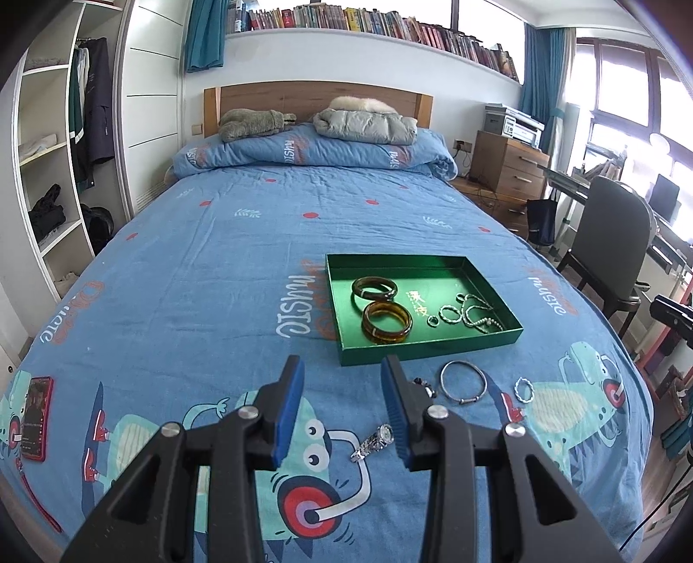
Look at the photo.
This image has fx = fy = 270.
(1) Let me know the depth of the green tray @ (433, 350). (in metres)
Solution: I'd estimate 0.337 m.
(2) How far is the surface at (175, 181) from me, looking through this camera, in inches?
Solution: That's 44.0 in.
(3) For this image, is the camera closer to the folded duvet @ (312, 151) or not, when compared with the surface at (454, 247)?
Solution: No
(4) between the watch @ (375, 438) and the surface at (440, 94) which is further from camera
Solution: The surface at (440, 94), I'd say.
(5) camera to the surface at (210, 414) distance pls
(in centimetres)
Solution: Maybe 25.8 cm.
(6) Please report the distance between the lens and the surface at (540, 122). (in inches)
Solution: Approximately 54.7 in.
